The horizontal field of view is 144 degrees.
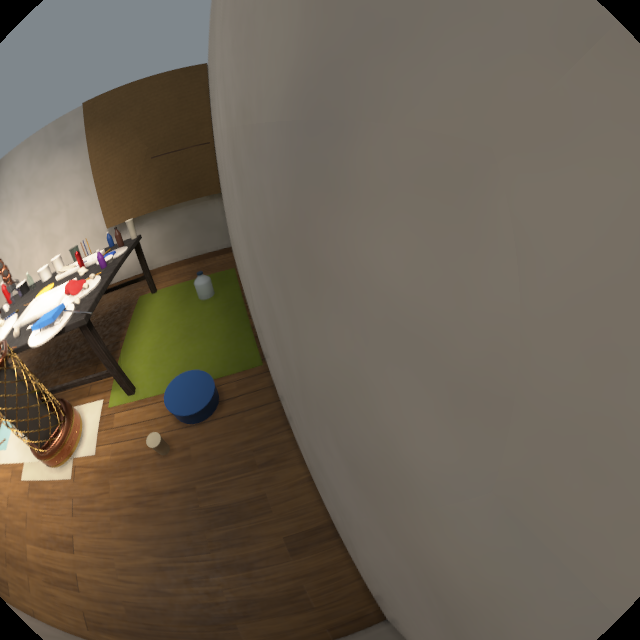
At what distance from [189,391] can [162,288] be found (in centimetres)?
192.5

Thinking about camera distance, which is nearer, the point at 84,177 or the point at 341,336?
the point at 341,336

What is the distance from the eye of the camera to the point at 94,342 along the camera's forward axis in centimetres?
115.5

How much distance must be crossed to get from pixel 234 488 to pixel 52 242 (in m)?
3.98

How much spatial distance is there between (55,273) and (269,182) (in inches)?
136.29

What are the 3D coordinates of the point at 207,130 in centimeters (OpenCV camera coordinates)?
(-130.9, -220.5, 218.8)

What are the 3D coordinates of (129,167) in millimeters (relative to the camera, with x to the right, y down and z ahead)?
(-2238, -1791, 2019)

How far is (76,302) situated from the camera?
3.706 feet

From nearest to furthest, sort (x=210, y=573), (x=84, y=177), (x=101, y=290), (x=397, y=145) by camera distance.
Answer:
(x=397, y=145) < (x=210, y=573) < (x=101, y=290) < (x=84, y=177)

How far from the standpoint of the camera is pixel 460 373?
79mm

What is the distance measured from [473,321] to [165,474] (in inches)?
63.48

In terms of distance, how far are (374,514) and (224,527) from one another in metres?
1.14

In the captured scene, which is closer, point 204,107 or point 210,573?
point 210,573

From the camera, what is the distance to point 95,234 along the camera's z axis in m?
2.36

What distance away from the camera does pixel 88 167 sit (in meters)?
1.83

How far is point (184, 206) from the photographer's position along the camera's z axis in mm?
2776

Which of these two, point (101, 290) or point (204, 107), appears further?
point (204, 107)

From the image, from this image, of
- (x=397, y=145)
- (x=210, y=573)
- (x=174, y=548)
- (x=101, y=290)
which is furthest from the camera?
(x=101, y=290)

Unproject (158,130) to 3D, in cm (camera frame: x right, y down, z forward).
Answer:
(-185.2, -217.3, 192.8)

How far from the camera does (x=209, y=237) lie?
3.17 m

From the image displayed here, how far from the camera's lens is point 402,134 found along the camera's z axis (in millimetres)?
69

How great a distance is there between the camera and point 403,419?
0.13 meters

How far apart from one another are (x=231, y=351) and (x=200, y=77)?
308.7 cm
